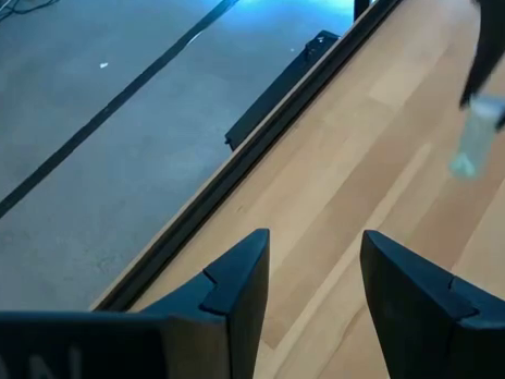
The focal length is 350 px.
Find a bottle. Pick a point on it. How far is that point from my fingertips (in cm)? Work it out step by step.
Where the fingertips would meet: pixel (317, 247), depth ≈ 11.0 cm
Bottle: pixel (489, 107), depth ≈ 25.0 cm
Ahead = object depth − fingertip depth = 25.0 − 11.0 = 14.0 cm
Right of the fingertips ≈ 13.6 cm
Down from the fingertips ≈ -7.5 cm
Straight-line distance = √(ahead² + right² + down²) = √(14.0² + 13.6² + (-7.5)²) = 20.9 cm
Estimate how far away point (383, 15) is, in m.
0.518
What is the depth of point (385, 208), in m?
0.386
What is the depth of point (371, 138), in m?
0.429
